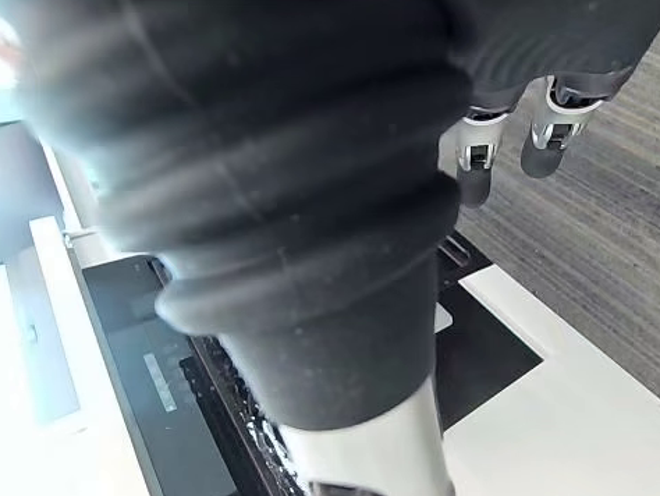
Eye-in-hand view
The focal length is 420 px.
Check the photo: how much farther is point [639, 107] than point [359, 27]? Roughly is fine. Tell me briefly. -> Something like 57 centimeters.
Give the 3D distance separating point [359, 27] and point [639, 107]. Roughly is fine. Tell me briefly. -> Looks like 75 centimeters.
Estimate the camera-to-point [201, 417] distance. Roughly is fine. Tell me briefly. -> 62 centimeters, roughly.
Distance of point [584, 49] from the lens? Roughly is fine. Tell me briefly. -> 9 centimeters from the camera.
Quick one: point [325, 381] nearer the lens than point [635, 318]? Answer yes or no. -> Yes.
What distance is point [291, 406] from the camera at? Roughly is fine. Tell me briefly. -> Looks like 7 centimeters.
